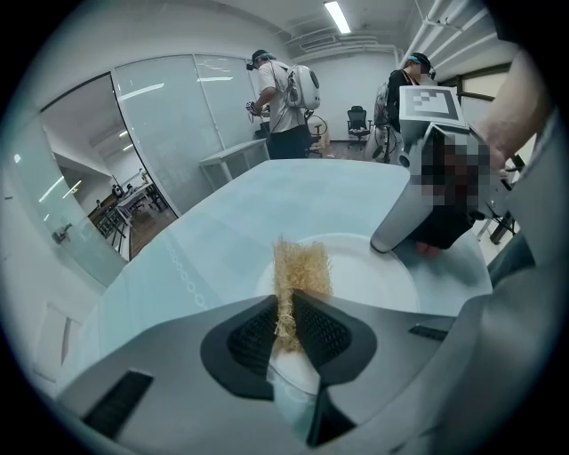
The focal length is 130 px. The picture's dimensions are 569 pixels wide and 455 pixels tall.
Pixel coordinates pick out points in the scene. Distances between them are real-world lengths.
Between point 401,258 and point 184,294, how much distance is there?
27.4 cm

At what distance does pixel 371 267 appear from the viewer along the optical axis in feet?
0.42

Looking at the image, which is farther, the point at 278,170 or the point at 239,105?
the point at 239,105

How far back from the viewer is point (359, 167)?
1.035 ft

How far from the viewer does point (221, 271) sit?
0.536ft

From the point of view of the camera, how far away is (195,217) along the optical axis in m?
0.28

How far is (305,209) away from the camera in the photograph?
22.8cm

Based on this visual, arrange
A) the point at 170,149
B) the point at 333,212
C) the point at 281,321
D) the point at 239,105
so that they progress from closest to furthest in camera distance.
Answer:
the point at 281,321 < the point at 333,212 < the point at 170,149 < the point at 239,105

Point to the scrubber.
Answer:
[300, 266]

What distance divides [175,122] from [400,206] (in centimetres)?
207.1

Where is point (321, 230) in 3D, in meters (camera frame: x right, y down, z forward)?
(0.056, 0.007, 0.185)

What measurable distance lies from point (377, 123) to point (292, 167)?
2022mm

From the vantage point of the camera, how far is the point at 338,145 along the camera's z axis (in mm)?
3522

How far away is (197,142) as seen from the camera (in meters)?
1.42

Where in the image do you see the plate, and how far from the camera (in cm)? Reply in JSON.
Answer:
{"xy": [374, 279], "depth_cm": 12.0}

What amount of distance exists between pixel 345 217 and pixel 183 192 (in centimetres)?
187.9

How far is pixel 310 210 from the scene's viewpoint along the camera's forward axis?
22.3 centimetres

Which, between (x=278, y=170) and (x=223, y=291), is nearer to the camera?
(x=223, y=291)

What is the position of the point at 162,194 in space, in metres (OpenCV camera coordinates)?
(-1.379, -0.365, 1.233)
